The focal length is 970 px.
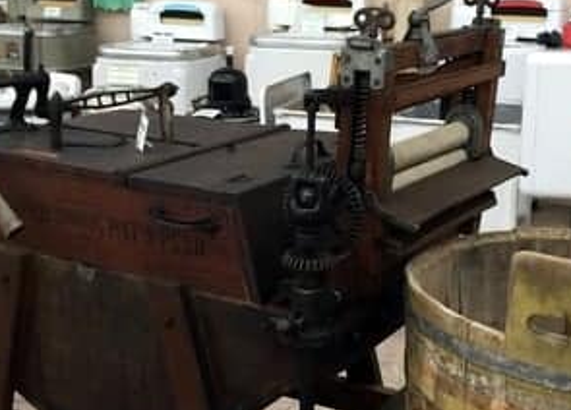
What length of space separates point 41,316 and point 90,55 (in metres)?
4.16

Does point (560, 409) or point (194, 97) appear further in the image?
point (194, 97)

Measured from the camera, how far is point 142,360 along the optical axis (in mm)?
1798

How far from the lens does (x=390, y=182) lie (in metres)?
1.66

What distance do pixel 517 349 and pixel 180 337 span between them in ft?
2.18

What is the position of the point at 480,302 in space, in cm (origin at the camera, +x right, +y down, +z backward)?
(36, 18, -178)

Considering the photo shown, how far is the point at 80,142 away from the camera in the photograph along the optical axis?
196cm

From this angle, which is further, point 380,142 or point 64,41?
point 64,41

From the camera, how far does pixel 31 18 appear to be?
19.2 ft

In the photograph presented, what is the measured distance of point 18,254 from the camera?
188 cm

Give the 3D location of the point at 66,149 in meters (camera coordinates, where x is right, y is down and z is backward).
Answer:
(-0.42, -0.11, -1.88)

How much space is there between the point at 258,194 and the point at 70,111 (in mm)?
600

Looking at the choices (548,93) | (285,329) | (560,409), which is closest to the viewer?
(560,409)

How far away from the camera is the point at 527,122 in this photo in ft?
13.0

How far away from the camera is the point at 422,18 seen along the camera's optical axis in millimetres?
1718

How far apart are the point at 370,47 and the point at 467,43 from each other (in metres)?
0.49

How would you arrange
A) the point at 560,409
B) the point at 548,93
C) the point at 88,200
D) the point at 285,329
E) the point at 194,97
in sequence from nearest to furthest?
the point at 560,409, the point at 285,329, the point at 88,200, the point at 548,93, the point at 194,97

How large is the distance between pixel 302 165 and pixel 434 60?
38 centimetres

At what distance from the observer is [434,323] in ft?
4.42

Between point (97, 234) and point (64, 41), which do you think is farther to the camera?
point (64, 41)

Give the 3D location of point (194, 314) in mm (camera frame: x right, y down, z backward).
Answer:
(-158, 190, -1686)

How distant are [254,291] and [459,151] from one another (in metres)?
0.63

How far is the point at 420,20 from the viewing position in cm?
171
